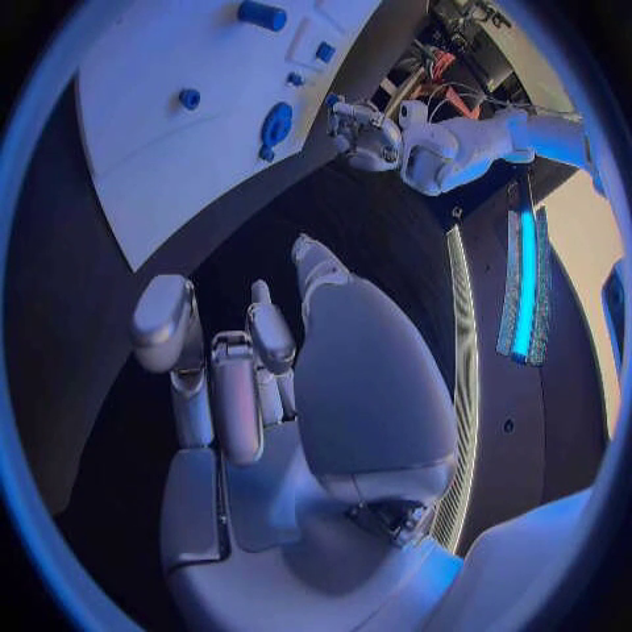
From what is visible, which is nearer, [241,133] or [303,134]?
[241,133]

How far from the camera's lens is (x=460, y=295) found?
5.087 ft

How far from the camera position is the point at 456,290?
161.6cm

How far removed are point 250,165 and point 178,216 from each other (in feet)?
0.438

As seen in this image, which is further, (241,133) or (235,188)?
(235,188)

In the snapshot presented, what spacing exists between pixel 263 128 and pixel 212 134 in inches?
3.54

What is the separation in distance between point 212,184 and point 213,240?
0.392 feet

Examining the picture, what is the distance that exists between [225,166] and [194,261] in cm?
14.9

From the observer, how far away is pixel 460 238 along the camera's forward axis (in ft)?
6.117

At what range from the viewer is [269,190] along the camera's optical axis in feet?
1.228

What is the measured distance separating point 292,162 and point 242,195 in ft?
0.557

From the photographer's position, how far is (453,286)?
166.6 centimetres

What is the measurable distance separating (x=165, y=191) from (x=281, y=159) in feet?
0.839

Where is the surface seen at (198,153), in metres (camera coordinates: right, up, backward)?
(-0.118, 0.138, -0.137)

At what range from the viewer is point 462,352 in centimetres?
129.3

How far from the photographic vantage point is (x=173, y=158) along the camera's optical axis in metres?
0.114

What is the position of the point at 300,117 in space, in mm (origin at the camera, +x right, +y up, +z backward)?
(-17, 291, -251)

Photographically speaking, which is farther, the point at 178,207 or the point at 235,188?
the point at 235,188

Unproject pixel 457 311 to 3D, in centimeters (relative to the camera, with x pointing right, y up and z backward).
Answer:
(155.2, 4.0, -150.7)

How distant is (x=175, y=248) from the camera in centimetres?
20.8

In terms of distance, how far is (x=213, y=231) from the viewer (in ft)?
0.917
